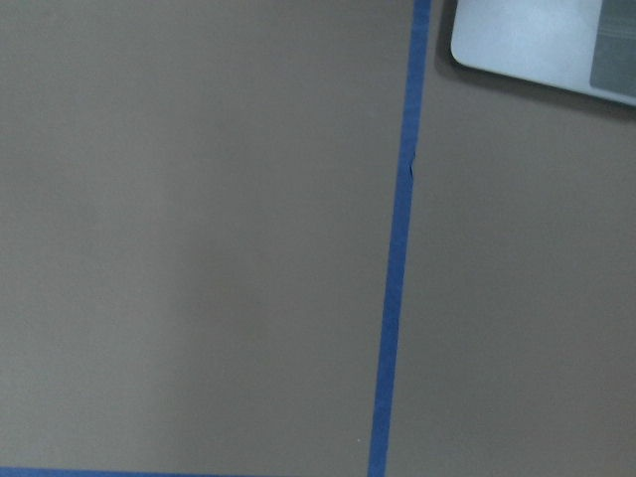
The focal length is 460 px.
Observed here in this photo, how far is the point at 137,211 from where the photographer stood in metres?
0.243

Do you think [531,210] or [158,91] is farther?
[531,210]

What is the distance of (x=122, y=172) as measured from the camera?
0.242 metres

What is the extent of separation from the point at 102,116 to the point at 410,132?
0.544 feet

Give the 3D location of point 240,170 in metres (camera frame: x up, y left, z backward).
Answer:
(0.038, 0.042, -0.249)

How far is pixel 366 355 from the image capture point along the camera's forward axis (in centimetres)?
25.7

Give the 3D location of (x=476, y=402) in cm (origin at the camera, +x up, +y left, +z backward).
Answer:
(-9.3, -9.1, -26.4)

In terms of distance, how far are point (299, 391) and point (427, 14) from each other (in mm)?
223

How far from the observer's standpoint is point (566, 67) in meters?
0.267

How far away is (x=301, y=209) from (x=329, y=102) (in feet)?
0.199

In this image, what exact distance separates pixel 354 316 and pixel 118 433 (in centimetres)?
13.9

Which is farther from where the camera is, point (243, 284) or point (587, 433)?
point (587, 433)

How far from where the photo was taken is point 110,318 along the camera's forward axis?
241 millimetres

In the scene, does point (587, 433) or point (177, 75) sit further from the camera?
point (587, 433)

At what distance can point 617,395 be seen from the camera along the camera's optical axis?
274 mm

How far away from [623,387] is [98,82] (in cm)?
34.4

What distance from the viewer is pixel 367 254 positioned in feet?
0.842

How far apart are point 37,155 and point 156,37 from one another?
87 millimetres

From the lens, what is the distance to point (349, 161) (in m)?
0.256

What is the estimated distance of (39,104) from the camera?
23.7cm

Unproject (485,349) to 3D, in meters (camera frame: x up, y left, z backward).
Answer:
(-0.062, -0.096, -0.265)
